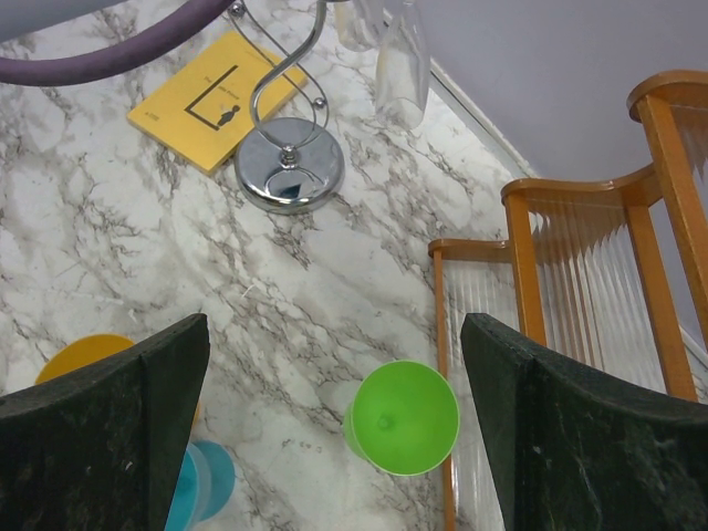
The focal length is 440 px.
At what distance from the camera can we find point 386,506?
45.0cm

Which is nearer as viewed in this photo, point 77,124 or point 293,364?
point 293,364

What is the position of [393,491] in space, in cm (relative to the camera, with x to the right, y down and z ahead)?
(3.9, 23.6, 45.5)

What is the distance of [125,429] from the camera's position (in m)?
0.09

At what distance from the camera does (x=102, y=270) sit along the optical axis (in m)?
0.52

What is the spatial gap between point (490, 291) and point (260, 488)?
0.35 metres

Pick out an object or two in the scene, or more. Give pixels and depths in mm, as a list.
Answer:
- green cup [404, 418]: 404 mm
- yellow card [216, 94]: 615 mm
- brown wooden rack [597, 277]: 555 mm

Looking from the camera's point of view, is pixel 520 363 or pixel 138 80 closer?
pixel 520 363

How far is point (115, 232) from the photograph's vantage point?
0.54m

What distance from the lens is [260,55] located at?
0.65m

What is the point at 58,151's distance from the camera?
57.4cm

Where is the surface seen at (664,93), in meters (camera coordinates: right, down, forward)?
(0.211, -0.119, 0.295)

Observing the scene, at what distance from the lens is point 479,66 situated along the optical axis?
636 millimetres

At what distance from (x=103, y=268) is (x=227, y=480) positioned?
28.8 cm

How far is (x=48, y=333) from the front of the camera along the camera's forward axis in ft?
1.59

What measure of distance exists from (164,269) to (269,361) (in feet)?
0.56

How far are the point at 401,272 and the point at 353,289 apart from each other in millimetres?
65
